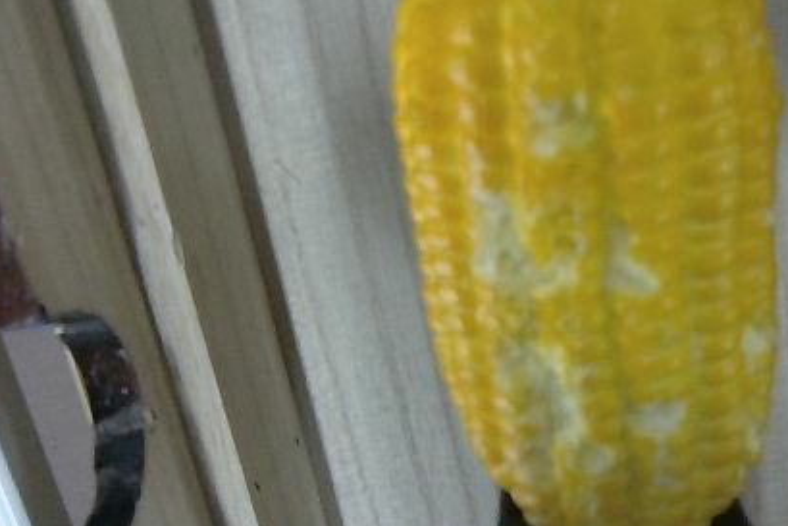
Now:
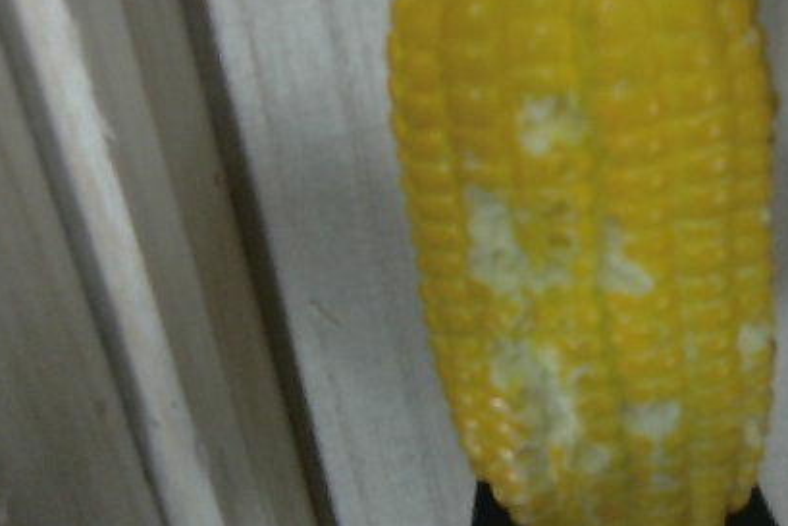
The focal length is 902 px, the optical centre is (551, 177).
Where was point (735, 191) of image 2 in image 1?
moved
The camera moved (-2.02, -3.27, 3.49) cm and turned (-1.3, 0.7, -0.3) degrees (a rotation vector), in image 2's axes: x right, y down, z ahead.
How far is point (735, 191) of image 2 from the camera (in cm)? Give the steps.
Match in image 1: it moved, so can't triangulate
Estimated depth: about 11.3 cm
